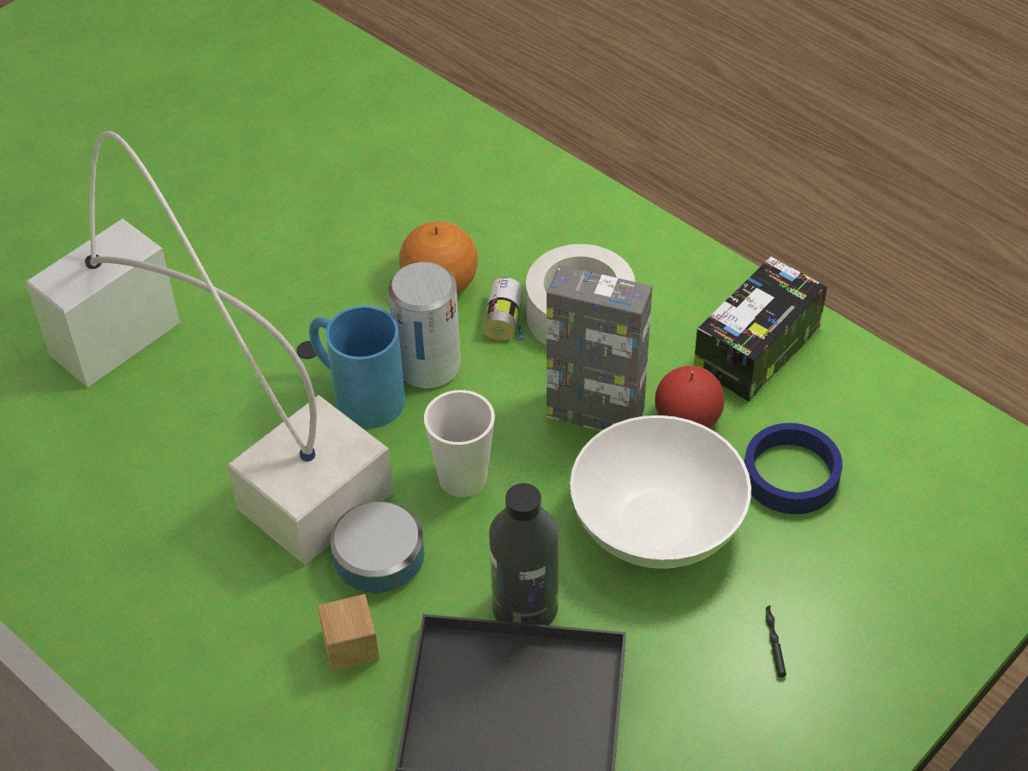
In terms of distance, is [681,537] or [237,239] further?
[237,239]

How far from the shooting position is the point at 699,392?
164.6 cm

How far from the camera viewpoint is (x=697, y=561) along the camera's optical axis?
1548 mm

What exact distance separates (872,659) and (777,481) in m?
0.209

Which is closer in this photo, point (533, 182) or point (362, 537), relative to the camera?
point (362, 537)

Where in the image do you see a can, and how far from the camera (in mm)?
[426,323], 1654 mm

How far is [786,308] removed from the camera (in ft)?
5.613

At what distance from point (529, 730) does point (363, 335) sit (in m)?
0.440

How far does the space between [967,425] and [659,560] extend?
0.378 meters

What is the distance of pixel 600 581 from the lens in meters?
1.579

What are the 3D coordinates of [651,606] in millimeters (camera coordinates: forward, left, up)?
(1560, -125, -201)

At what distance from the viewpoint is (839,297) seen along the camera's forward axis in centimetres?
271.6

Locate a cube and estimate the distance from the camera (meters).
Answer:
(348, 632), 1.496 meters

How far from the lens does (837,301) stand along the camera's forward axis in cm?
271.0

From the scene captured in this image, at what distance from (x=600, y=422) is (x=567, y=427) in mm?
35

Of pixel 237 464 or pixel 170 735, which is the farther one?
pixel 237 464

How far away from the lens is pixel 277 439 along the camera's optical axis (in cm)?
160.1

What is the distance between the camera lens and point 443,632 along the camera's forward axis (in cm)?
154.2

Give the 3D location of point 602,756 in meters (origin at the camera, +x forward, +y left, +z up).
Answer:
(1.460, -0.075, -0.315)
